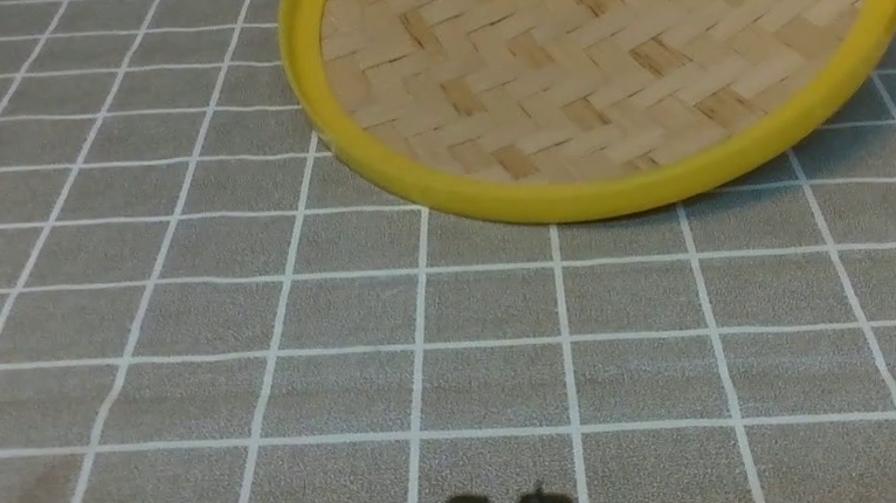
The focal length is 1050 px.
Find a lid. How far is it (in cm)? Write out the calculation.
Pixel: (597, 27)
Opposite edges: (281, 49), (886, 49)
Span in pixels = 886 - 281 = 605 px
Actual span ≈ 24.2 cm
Depth = focal length * actual span / span in pixels = 1050 * 24.2 / 605 = 42.0 cm
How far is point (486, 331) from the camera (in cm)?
34.4
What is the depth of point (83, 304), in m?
0.365
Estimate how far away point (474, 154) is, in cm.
41.0
